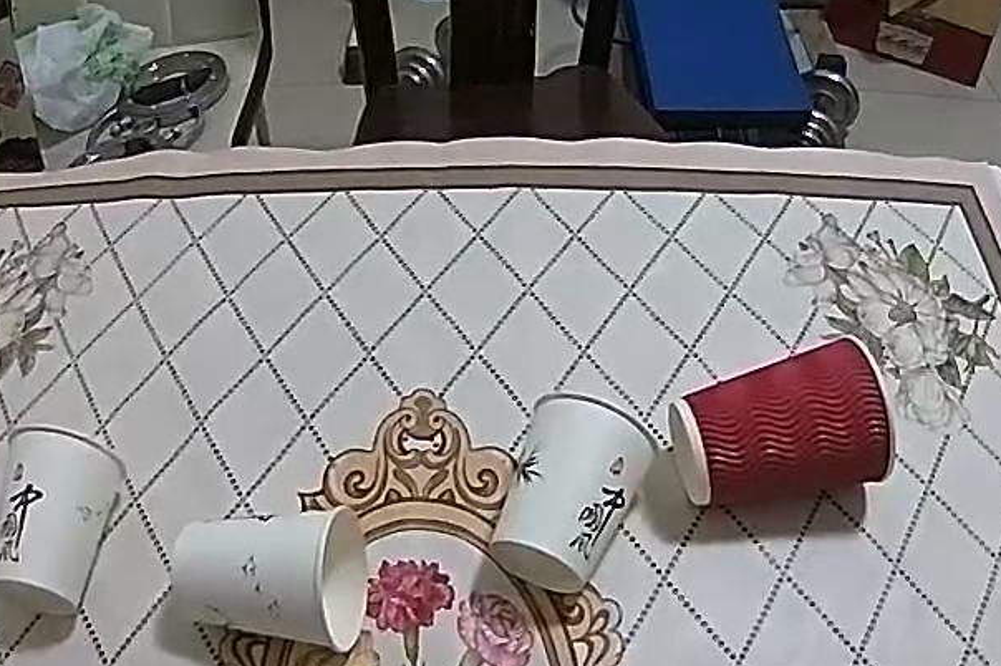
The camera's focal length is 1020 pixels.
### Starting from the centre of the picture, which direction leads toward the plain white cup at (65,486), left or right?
left

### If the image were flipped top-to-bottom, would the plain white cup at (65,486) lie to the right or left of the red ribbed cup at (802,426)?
left

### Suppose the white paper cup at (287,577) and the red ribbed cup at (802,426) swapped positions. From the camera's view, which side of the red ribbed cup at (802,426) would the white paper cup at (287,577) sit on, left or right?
right

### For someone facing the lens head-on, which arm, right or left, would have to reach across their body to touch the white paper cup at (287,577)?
left

